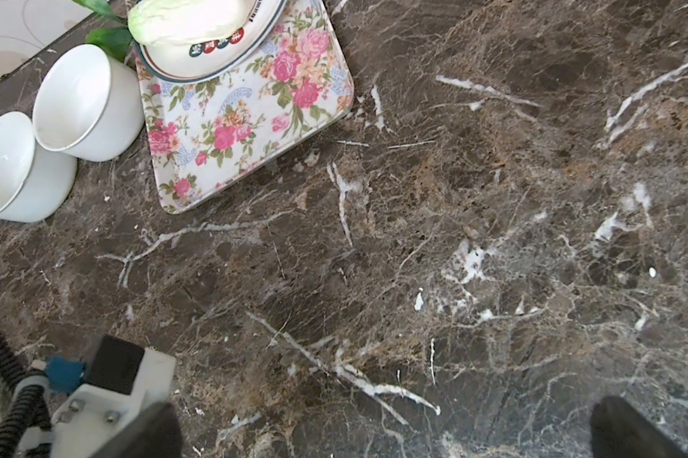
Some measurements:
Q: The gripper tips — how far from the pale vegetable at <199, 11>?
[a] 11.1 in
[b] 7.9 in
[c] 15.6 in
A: [c] 15.6 in
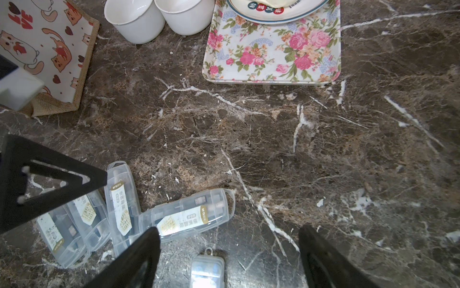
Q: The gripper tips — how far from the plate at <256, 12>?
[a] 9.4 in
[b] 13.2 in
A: [b] 13.2 in
